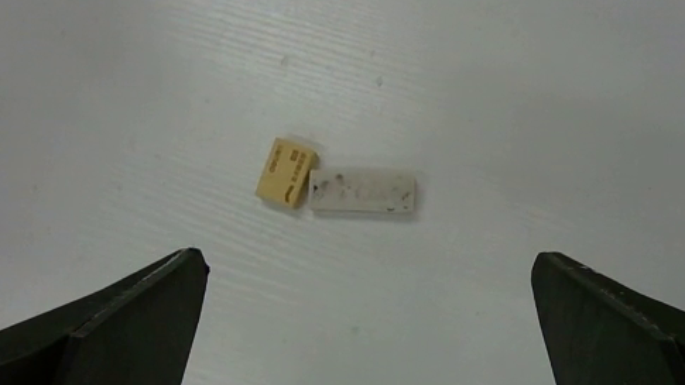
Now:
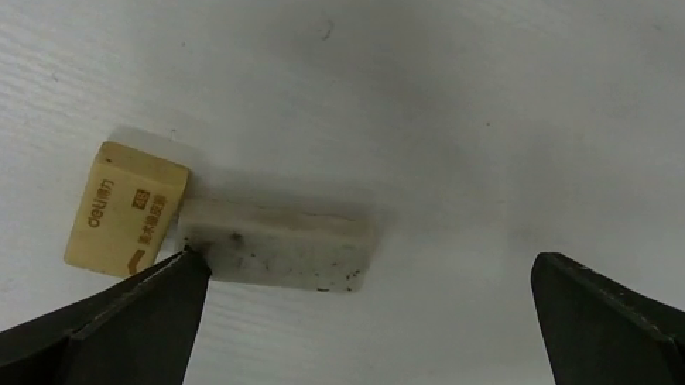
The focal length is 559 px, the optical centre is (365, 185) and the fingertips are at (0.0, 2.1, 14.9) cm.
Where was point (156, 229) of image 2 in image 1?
[300, 173]
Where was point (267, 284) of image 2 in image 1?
[357, 205]
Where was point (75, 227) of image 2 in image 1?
[263, 173]
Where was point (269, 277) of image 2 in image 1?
[358, 202]
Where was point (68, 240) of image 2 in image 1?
[258, 181]
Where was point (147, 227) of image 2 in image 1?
[296, 172]
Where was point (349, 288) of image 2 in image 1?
[405, 207]
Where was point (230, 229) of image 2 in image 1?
[336, 172]
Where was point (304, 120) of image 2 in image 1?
[374, 119]
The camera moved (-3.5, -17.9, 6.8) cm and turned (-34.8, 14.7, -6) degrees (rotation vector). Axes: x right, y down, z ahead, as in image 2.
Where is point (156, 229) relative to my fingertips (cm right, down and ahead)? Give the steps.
Match in image 1: (300, 173)
Lens distortion: small
Corrected for the turn = (300, 173) rotated by (34.8, -14.7, 6) degrees = (129, -261)
Disparity in y = -261 − 229 = -490 px
Pixels from centre = -261 − 185 = -446 px
Depth = (focal length × move down − pixels from centre × move ahead) / disparity = (559 × (-17.9) − (-446) × 6.8) / (-490) = (-10006.1 − (-3032.8)) / (-490) = -6973.3 / (-490) = 14.2 cm
Right of the camera = (x − centre x) × depth / focal length = (156 − 365) × 14.2 / 559 = -5.3 cm
Down from the camera = (y − centre y) × depth / focal length = (229 − 185) × 14.2 / 559 = 1.1 cm
From the fingertips = (right, down, depth) − fingertips = (-5.3, 1.1, 14.2) − (0.0, 2.1, 14.9) = (-5.3, -1.0, -0.7) cm
Between the fingers? no
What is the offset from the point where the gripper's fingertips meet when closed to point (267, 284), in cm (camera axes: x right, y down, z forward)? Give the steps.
Match in image 1: (357, 205)
Lens distortion: small
Corrected for the turn = (357, 205) rotated by (34.8, -14.7, 6) degrees = (207, -194)
Disparity in y = -194 − 284 = -478 px
Pixels from centre = -194 − 185 = -379 px
Depth = (focal length × move down − pixels from centre × move ahead) / disparity = (559 × (-17.9) − (-379) × 6.8) / (-478) = (-10006.1 − (-2577.2)) / (-478) = -7428.9 / (-478) = 15.5 cm
Right of the camera = (x − centre x) × depth / focal length = (267 − 365) × 15.5 / 559 = -2.7 cm
Down from the camera = (y − centre y) × depth / focal length = (284 − 185) × 15.5 / 559 = 2.7 cm
From the fingertips = (right, down, depth) − fingertips = (-2.7, 2.7, 15.5) − (0.0, 2.1, 14.9) = (-2.7, 0.6, 0.6) cm
Between the fingers? maybe
